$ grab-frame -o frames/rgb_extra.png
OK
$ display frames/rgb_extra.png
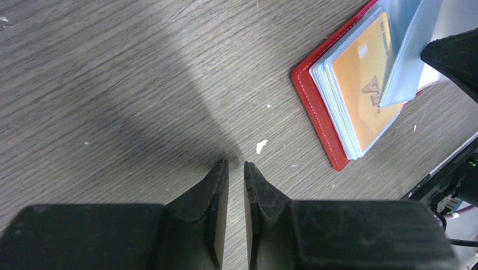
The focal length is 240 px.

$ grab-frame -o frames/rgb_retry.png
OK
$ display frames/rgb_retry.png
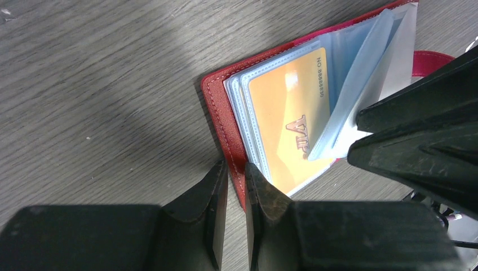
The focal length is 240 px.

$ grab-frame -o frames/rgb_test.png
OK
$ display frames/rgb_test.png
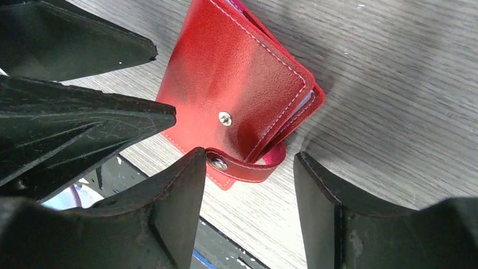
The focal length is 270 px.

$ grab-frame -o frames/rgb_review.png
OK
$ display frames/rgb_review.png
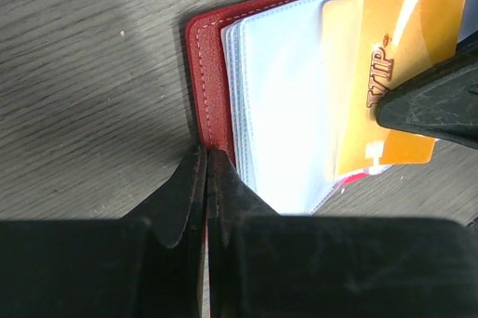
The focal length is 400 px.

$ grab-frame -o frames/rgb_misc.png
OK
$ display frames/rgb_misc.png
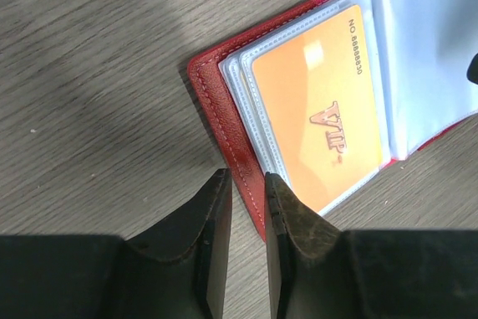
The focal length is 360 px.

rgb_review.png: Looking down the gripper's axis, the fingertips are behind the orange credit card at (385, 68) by four centimetres.
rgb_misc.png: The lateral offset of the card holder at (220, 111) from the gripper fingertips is one centimetre to the left.
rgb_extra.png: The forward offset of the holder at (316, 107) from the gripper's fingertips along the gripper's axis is three centimetres.
